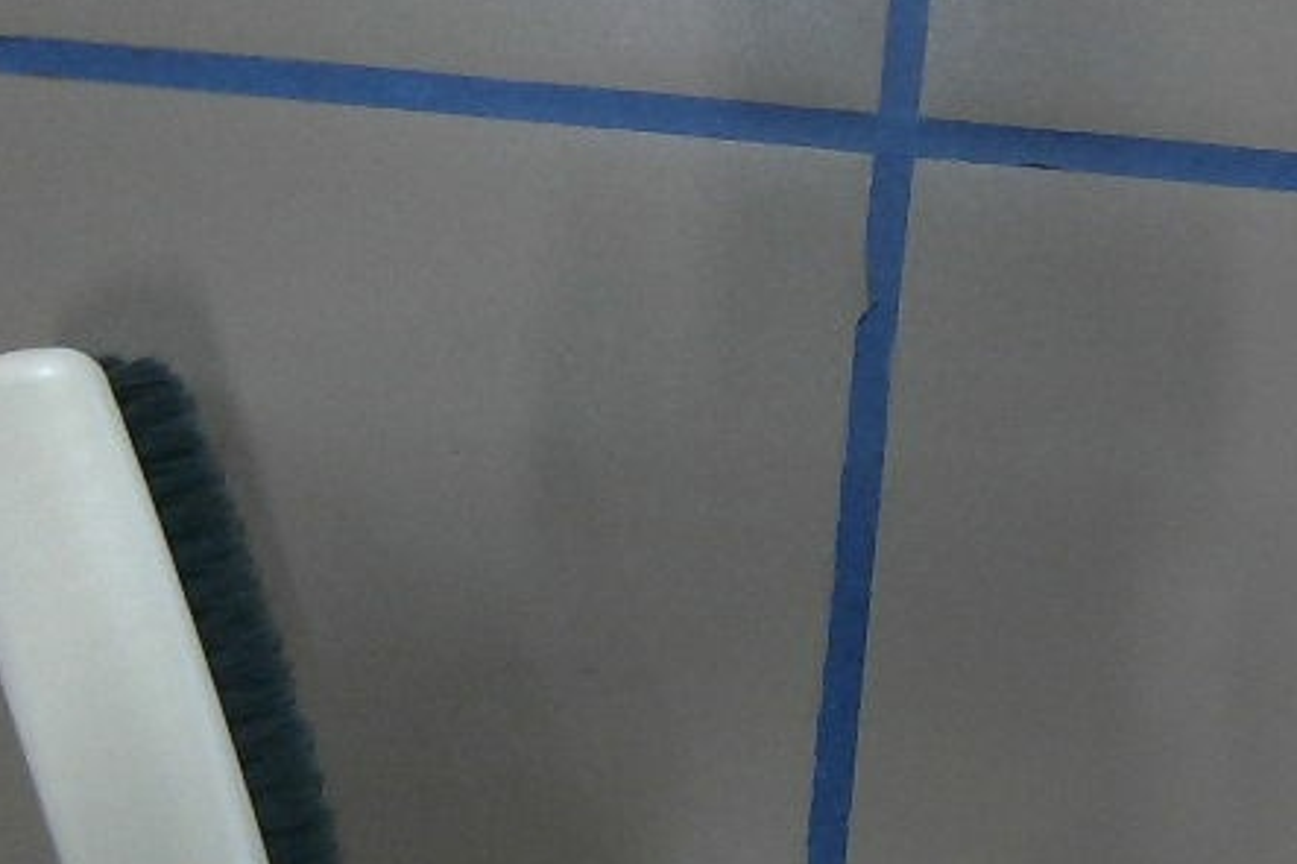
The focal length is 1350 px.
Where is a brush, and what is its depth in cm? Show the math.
Position in the image: (165, 745)
Opposite edges: (43, 814), (305, 727)
Apparent size = sqrt((305 - 43)**2 + (814 - 727)**2) = 276 px
Actual size ~ 6.1 cm
Depth = focal length * actual size / apparent size = 1350 * 6.1 / 276 = 29.8 cm
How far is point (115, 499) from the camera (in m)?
0.29
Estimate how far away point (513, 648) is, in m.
0.33
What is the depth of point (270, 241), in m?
0.34
